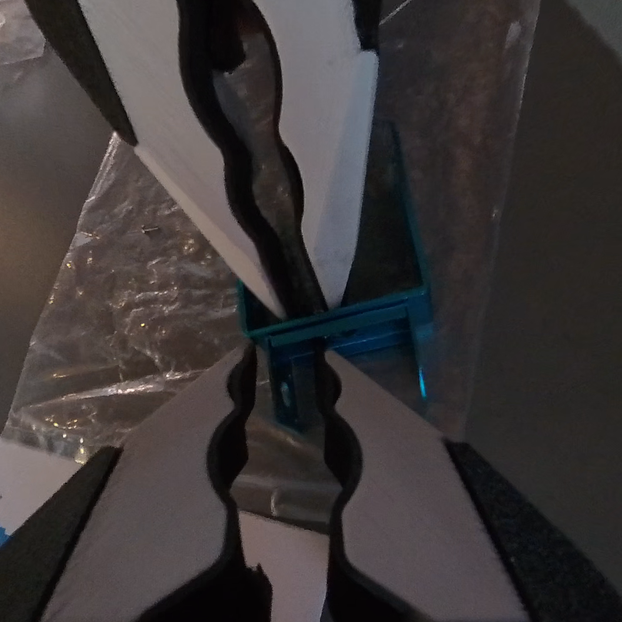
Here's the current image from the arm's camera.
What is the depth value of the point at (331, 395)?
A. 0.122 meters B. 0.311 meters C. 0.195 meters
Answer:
A
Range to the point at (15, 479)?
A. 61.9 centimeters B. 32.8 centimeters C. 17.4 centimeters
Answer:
C
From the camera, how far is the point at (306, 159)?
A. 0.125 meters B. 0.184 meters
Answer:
A
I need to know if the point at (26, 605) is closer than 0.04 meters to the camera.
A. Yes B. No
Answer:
B
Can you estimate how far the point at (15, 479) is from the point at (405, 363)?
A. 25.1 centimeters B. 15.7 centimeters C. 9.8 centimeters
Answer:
B
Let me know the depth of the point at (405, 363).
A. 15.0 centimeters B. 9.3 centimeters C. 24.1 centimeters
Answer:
A
